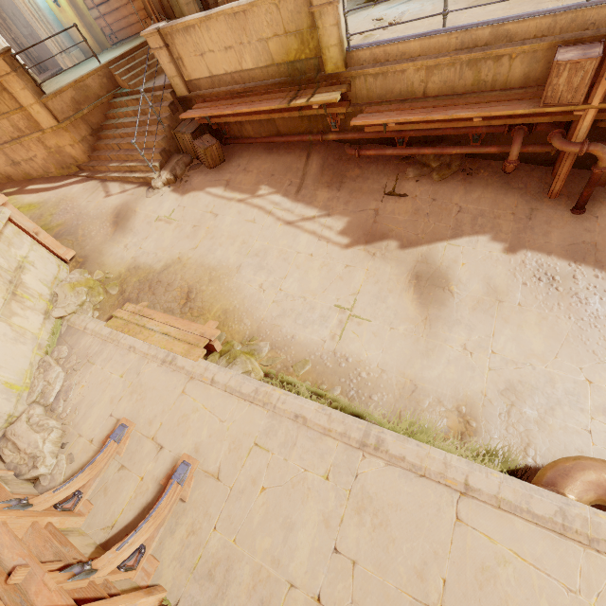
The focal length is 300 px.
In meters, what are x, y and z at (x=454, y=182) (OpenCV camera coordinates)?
(3.44, -2.75, 6.89)

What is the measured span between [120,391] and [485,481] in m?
5.63

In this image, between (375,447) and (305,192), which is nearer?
(375,447)

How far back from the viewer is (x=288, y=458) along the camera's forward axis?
13.1ft

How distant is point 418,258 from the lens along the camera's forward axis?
254 inches

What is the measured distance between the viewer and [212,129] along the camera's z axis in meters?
9.30

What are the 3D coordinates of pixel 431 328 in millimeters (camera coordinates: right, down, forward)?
(2405, 470, 5680)

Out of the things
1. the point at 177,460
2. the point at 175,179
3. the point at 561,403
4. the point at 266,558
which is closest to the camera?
the point at 266,558

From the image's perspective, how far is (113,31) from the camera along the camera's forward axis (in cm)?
1099

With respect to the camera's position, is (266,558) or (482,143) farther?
(482,143)

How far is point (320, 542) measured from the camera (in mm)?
3406

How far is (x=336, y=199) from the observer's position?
761cm

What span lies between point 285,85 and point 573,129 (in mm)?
6039

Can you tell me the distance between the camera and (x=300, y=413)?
4.25m

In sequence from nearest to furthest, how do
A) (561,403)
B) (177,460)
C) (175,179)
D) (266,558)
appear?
(266,558), (177,460), (561,403), (175,179)

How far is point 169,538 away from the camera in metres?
3.84

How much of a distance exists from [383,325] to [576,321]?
128 inches

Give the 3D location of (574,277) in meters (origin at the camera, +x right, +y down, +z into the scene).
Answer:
(5.02, -0.46, 5.61)

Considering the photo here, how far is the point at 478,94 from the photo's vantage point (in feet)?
19.2

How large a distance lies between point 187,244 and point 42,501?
5588mm

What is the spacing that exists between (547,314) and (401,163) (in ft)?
14.9

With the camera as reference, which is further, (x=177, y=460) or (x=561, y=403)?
(x=561, y=403)

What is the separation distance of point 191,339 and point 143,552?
3.07 meters
